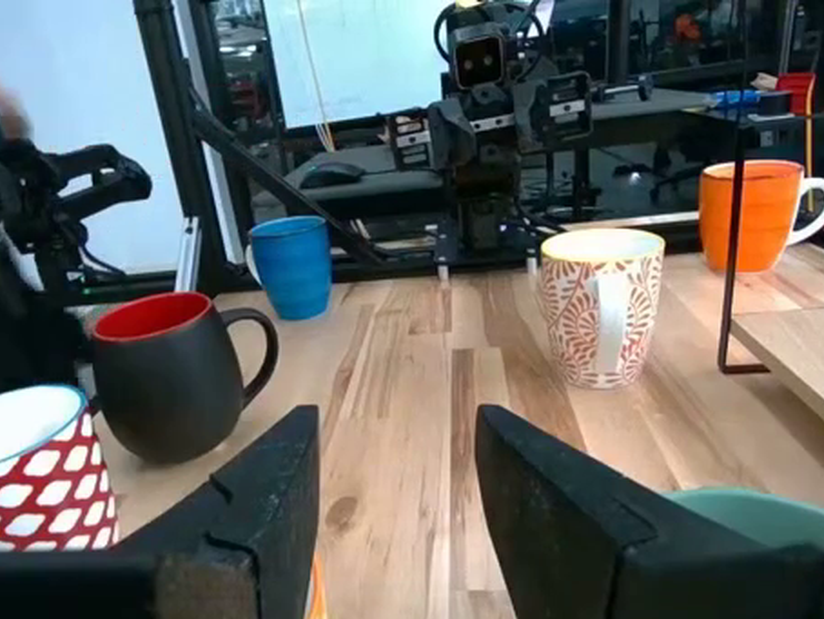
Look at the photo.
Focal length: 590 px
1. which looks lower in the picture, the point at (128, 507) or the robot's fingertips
The point at (128, 507).
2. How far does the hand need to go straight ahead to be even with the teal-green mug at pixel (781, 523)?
2.4 inches.
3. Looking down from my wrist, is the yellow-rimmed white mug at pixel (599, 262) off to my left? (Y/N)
N.
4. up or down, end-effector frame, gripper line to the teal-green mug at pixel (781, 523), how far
Down 2.8 inches.
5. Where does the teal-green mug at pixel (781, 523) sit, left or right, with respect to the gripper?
Right.
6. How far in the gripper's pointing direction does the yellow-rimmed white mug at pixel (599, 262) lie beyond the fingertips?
11.7 inches.
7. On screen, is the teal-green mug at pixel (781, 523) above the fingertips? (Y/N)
N.
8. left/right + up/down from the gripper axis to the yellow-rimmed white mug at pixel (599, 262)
Right 6.2 inches, down 1.7 inches.
